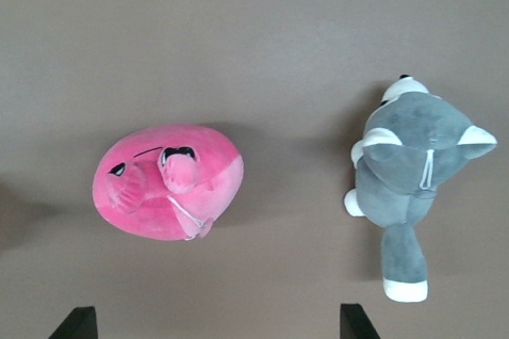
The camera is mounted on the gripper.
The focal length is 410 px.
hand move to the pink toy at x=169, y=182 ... left: 6.4 centimetres, up: 1.0 centimetres, forward: 25.3 centimetres
